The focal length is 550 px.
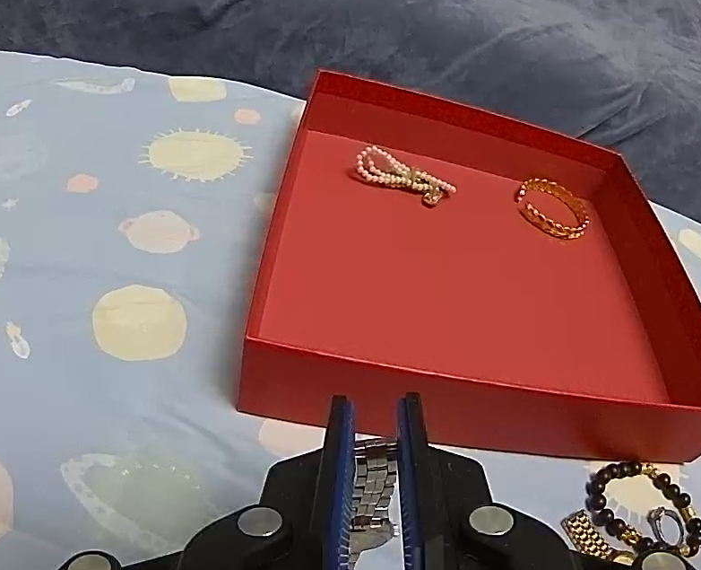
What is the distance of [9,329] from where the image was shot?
220 mm

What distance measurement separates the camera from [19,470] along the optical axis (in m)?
0.178

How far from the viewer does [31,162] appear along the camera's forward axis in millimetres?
299

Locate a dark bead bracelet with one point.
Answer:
[647, 504]

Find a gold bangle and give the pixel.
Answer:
(550,206)

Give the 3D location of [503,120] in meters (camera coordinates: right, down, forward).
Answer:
(0.109, -0.118, 0.376)

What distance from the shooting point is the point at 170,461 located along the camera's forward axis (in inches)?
7.92

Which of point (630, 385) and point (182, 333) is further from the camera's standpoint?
point (630, 385)

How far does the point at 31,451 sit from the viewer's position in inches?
7.32

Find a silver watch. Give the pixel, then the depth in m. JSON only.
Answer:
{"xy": [374, 486], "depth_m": 0.124}

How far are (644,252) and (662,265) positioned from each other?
2.4 cm

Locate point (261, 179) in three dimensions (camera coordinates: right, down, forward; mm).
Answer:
(-56, -66, 340)

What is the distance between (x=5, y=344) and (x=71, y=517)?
8.8cm

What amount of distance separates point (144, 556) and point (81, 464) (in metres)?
0.044

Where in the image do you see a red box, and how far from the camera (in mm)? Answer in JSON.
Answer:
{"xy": [468, 410], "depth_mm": 215}

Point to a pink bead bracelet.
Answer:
[402, 174]

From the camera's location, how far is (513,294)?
1.046 feet

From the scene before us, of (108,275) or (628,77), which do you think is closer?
(108,275)

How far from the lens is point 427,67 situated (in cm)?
78.7

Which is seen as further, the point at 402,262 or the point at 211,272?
the point at 402,262

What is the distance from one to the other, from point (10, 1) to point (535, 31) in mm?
873

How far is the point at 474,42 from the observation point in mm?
769
